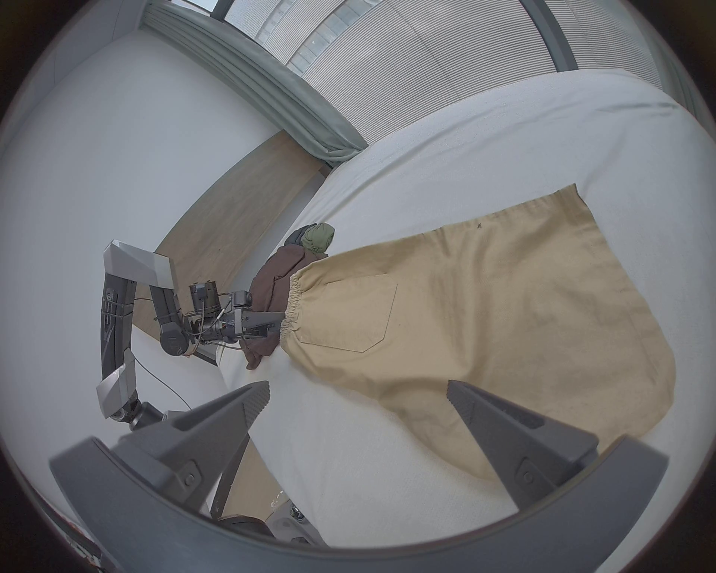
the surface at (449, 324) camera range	7.5 in
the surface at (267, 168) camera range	38.8 in
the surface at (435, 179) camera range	14.2 in
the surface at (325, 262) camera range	13.2 in
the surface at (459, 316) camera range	7.3 in
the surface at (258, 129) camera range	38.4 in
